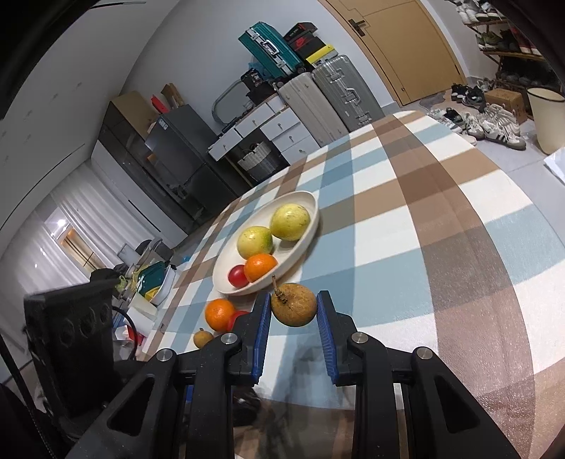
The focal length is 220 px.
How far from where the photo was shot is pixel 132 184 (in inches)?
101.90

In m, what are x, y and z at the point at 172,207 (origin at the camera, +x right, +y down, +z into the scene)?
(-1.808, -0.550, 2.856)

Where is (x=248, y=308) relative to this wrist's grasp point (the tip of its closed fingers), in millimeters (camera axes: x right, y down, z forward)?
(-58, 44, 132)

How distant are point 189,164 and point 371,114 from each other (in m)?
2.036

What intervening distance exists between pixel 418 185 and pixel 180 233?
352.3 centimetres

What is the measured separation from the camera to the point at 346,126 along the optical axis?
178.5cm

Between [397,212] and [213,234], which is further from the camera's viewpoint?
[213,234]

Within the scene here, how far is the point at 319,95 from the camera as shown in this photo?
1.571 m

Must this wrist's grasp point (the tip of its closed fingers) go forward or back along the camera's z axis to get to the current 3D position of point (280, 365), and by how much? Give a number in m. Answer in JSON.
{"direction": "forward", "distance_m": 0.043}

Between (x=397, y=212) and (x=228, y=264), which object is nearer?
(x=397, y=212)

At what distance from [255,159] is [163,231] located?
6.783 feet

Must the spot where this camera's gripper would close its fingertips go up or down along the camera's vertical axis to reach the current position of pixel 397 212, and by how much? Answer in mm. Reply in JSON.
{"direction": "up", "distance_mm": 72}

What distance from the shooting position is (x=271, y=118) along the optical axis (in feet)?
6.156

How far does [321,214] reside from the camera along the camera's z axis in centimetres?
31.2

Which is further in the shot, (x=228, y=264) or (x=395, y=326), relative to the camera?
(x=228, y=264)

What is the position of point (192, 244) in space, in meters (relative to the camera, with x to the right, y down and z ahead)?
(-1.466, -0.006, 2.936)

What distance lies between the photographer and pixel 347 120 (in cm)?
170.1

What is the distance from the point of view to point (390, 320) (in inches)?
5.63

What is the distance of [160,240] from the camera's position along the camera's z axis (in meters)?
1.894

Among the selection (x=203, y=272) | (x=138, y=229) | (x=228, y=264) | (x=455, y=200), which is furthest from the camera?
(x=138, y=229)

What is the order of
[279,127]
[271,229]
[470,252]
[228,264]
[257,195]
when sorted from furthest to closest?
[279,127] > [257,195] > [228,264] > [271,229] > [470,252]

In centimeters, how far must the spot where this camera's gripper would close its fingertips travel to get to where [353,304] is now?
7.0

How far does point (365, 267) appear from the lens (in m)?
0.194

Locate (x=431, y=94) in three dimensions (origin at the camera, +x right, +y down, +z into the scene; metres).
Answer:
(1.747, -1.885, 1.810)

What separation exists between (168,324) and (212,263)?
0.568 ft

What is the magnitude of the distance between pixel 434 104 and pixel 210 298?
256.8 cm

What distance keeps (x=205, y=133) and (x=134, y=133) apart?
3.429ft
